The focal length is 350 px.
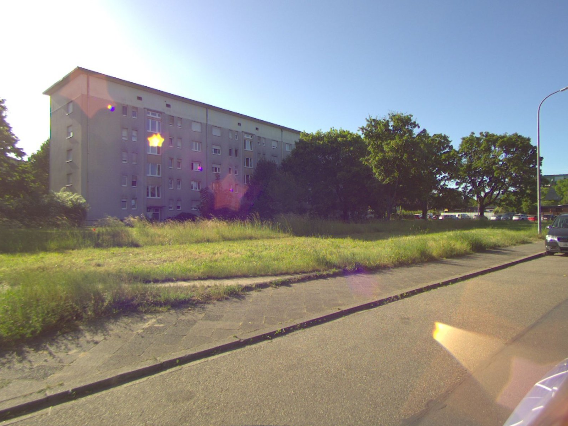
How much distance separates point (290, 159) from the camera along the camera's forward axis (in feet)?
166

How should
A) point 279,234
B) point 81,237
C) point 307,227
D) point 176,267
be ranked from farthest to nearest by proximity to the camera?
1. point 307,227
2. point 279,234
3. point 81,237
4. point 176,267

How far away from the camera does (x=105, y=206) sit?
38.5 metres

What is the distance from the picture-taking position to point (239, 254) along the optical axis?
1004 cm

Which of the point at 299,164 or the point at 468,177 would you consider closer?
the point at 299,164

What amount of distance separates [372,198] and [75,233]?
41.0 metres

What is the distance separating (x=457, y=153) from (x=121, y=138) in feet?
167

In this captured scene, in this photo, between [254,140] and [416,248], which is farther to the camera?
[254,140]

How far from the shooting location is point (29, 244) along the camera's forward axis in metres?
11.0

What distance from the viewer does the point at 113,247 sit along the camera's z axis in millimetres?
11419

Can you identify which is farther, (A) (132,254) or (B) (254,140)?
(B) (254,140)

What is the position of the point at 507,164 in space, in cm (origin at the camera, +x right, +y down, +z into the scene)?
(3167, -662, 5182)

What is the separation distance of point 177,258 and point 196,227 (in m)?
6.69

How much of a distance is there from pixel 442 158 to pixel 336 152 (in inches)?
924

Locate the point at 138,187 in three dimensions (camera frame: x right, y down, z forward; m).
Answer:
(-17.55, -2.88, 41.44)

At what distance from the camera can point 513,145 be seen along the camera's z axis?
53709 mm

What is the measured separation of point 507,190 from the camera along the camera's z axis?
51.9 m

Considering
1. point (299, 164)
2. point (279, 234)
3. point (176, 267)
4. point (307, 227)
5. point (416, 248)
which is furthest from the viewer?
point (299, 164)

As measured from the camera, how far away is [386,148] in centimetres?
3412

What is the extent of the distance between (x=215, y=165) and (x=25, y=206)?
2511cm

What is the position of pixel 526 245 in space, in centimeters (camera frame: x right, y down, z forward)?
(1085, 139, 1646)

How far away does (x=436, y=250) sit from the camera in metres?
12.2

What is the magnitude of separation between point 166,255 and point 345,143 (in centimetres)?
4136
